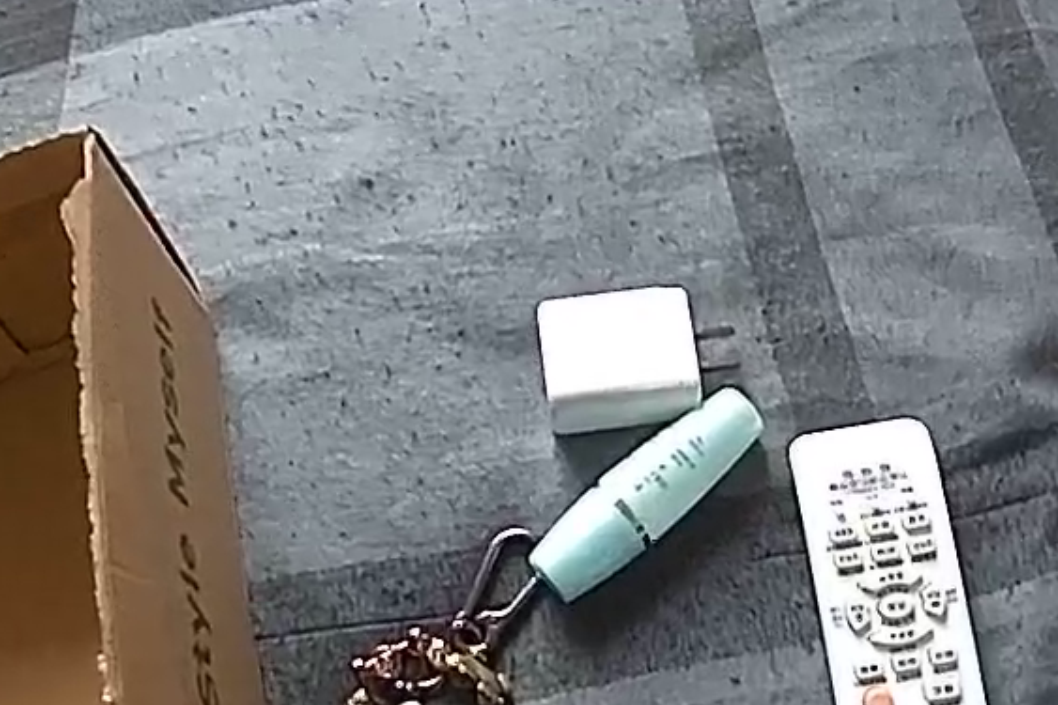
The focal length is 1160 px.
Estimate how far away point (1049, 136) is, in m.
0.432
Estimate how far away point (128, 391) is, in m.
0.288
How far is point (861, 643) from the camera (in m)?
0.356
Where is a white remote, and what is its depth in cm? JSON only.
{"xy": [901, 647], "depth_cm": 35.5}
